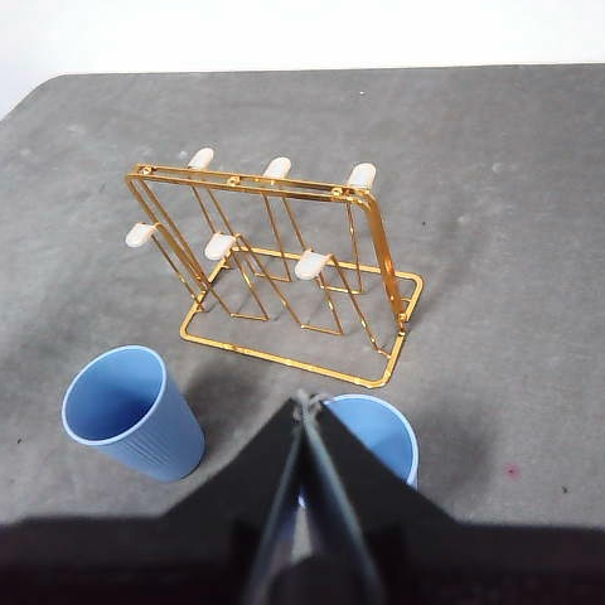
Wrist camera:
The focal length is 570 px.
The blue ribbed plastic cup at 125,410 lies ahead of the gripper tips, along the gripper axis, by 31.8cm.
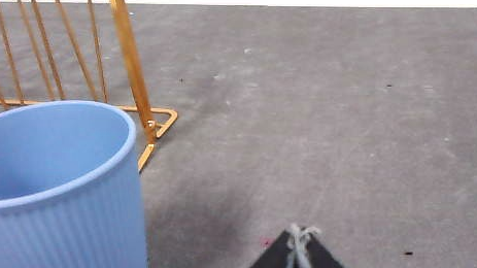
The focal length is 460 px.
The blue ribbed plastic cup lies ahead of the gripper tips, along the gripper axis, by 5.1cm.
